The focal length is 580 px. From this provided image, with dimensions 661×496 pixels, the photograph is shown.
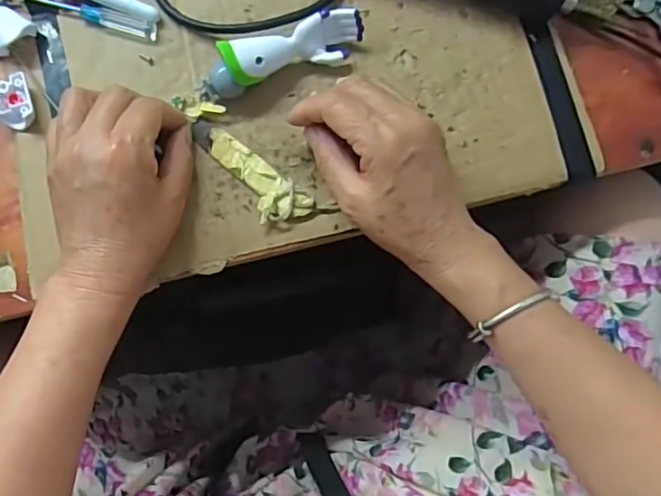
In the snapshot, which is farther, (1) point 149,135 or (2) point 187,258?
(2) point 187,258

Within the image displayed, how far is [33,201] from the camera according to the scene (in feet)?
1.197

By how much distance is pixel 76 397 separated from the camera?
304 millimetres

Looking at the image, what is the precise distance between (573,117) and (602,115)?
19 mm

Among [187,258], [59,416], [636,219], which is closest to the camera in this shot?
[59,416]

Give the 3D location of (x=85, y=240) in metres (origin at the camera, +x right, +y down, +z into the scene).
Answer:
(-0.138, -0.004, 0.313)

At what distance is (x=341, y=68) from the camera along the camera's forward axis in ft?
1.273

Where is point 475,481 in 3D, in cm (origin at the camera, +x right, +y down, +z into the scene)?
(10.0, 16.3, 42.2)

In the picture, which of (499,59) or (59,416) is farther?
(499,59)

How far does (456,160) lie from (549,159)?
5.7 centimetres

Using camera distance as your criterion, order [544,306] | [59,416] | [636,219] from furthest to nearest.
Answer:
[636,219]
[544,306]
[59,416]

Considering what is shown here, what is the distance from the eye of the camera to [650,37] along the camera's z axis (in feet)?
1.300

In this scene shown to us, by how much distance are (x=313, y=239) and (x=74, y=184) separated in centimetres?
14.7

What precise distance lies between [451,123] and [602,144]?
0.094 m

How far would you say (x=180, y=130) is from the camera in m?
0.357

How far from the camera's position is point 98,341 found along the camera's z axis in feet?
1.019

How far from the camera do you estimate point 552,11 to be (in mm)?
380

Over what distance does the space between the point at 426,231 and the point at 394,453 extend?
0.224 meters

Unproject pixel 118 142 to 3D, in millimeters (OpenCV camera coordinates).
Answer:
(-115, -57, 303)

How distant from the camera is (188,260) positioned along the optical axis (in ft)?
1.183

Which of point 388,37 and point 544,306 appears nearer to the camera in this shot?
point 544,306

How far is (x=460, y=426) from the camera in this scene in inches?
17.73

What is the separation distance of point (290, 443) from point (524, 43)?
38.6cm
